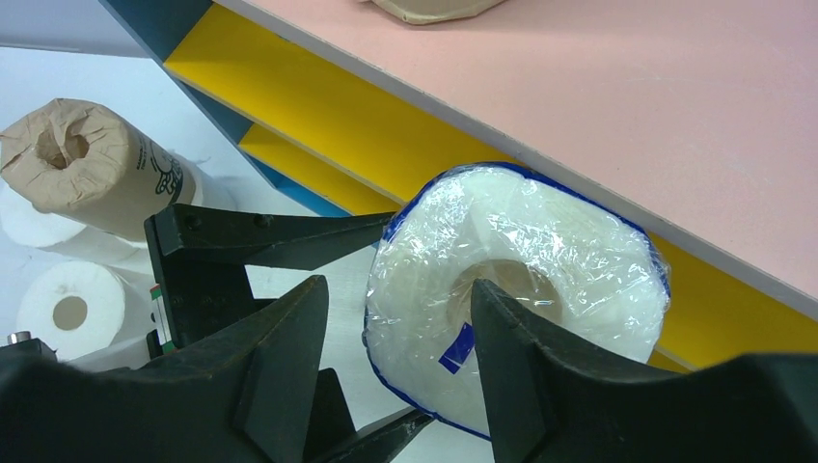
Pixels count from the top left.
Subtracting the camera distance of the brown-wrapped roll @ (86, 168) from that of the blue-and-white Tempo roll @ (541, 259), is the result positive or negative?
negative
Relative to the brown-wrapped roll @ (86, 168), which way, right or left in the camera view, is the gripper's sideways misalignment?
right
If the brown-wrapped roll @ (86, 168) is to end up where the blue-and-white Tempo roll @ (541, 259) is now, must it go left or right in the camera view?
right
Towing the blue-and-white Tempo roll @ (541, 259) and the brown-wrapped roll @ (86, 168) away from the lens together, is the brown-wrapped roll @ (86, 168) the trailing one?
no
